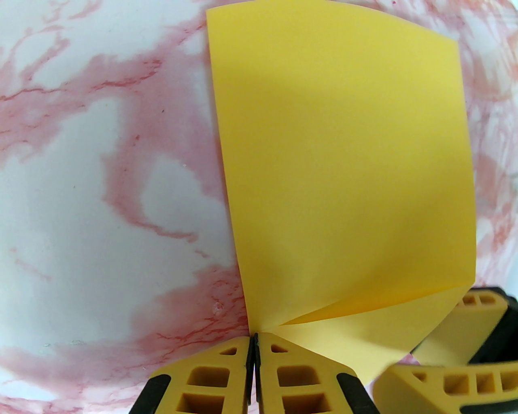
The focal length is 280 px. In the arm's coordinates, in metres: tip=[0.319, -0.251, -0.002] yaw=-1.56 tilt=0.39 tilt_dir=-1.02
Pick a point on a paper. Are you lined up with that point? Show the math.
Paper: at (342, 123)
Where the gripper would land: (236, 334)
Error right in the image ≈ 0.031 m
Error up in the image ≈ 0.073 m
Image right, in the arm's axes = (cos(yaw), sin(yaw)) = (cos(-1.56), sin(-1.56)) = (0.011, -1.000)
Image up, in the arm's axes = (-sin(yaw), cos(yaw)) = (1.000, 0.011)
Move = error right · image right + error up · image up = 0.031 · (0.011, -1.000) + 0.073 · (1.000, 0.011) = (0.073, -0.030) m
Target = tip + move = (0.319, -0.251) + (0.073, -0.030) = (0.392, -0.281) m
Distance to move = √(0.073² + (-0.030)²) = 0.079 m
Lined up (within 0.02 m)? 0.079 ≥ 0.02, so no
